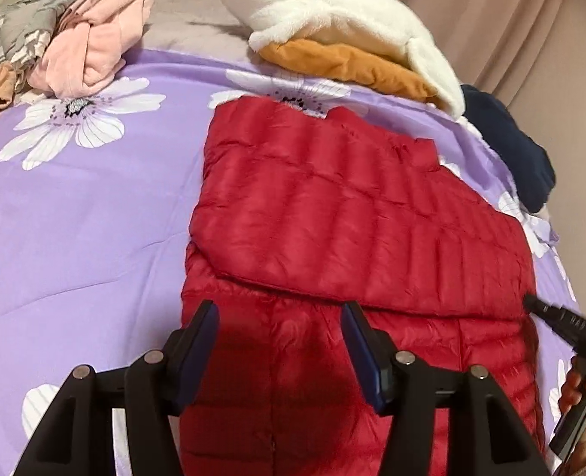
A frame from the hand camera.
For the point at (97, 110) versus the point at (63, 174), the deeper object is the point at (97, 110).
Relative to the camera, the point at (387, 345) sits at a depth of eighty-two millimetres.
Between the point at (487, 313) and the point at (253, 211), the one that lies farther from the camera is the point at (487, 313).
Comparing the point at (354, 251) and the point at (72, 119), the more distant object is the point at (72, 119).
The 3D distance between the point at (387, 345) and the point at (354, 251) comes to ninety-five millimetres.
